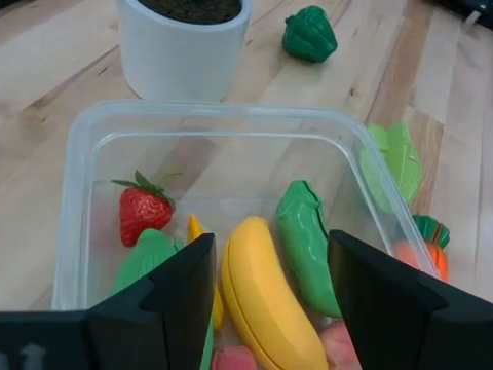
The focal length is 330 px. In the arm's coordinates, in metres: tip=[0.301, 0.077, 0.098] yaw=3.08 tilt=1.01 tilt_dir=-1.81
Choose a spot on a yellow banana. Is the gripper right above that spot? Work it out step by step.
Yellow banana: pixel (271, 322)
Spot straight below the gripper: (211, 324)
Offset right in the picture ≈ 0.022 m
Offset up in the picture ≈ -0.007 m
Picture right, in the arm's axes = (cos(yaw), sin(yaw)) = (cos(3.08), sin(3.08)) = (-0.998, 0.062)
Picture up, in the arm's axes = (-sin(yaw), cos(yaw)) = (-0.062, -0.998)
Move = offset right × picture right + offset up × picture up = 0.022 × (-0.998, 0.062) + (-0.007) × (-0.062, -0.998) = (-0.022, 0.008) m
Goal = tip + move = (0.301, 0.077) + (-0.022, 0.008) = (0.279, 0.085) m
Length of the move = √((-0.022)² + 0.008²) = 0.023 m
Lined up (within 0.02 m)? 0.023 ≥ 0.02, so no
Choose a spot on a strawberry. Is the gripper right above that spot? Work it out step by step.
Strawberry: pixel (146, 204)
Spot straight below the gripper: (211, 324)
Offset right in the picture ≈ -0.046 m
Offset up in the picture ≈ 0.051 m
Picture right, in the arm's axes = (cos(yaw), sin(yaw)) = (cos(3.08), sin(3.08)) = (-0.998, 0.062)
Picture up, in the arm's axes = (-sin(yaw), cos(yaw)) = (-0.062, -0.998)
Move = offset right × picture right + offset up × picture up = -0.046 × (-0.998, 0.062) + 0.051 × (-0.062, -0.998) = (0.043, -0.054) m
Goal = tip + move = (0.301, 0.077) + (0.043, -0.054) = (0.344, 0.023) m
Length of the move = √(0.043² + (-0.054)²) = 0.069 m
Lined up (within 0.02 m)? 0.069 ≥ 0.02, so no
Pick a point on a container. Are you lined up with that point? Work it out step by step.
Container: pixel (180, 56)
Spot straight below the gripper: (211, 324)
Offset right in the picture ≈ -0.042 m
Offset up in the picture ≈ 0.156 m
Picture right, in the arm's axes = (cos(yaw), sin(yaw)) = (cos(3.08), sin(3.08)) = (-0.998, 0.062)
Picture up, in the arm's axes = (-sin(yaw), cos(yaw)) = (-0.062, -0.998)
Move = offset right × picture right + offset up × picture up = -0.042 × (-0.998, 0.062) + 0.156 × (-0.062, -0.998) = (0.032, -0.158) m
Goal = tip + move = (0.301, 0.077) + (0.032, -0.158) = (0.333, -0.081) m
Length of the move = √(0.032² + (-0.158)²) = 0.161 m
Lined up (within 0.02 m)? 0.161 ≥ 0.02, so no
